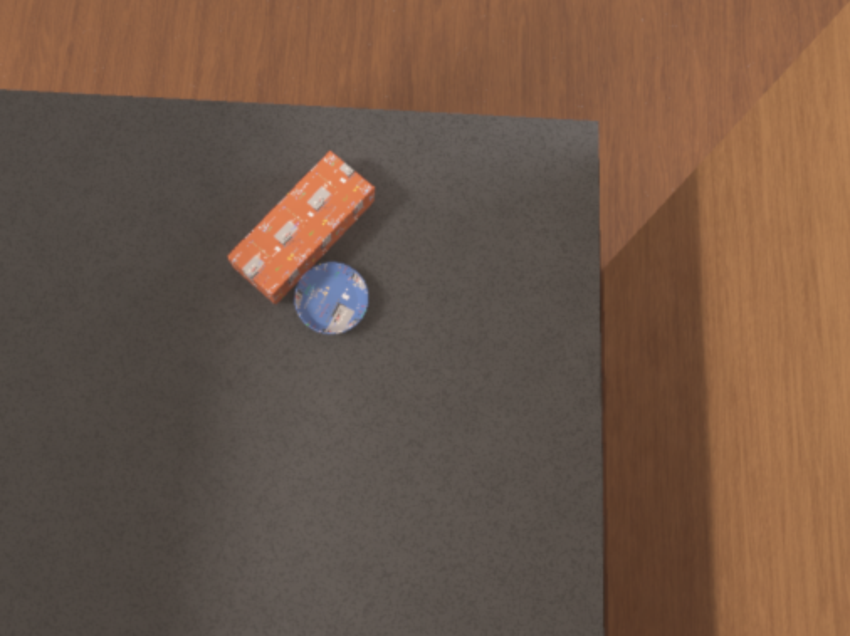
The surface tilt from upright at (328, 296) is 90°.
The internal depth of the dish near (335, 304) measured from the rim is 1.6 cm.
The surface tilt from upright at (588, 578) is 90°.
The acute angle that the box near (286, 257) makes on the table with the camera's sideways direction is 49°.
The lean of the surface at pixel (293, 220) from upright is 90°.
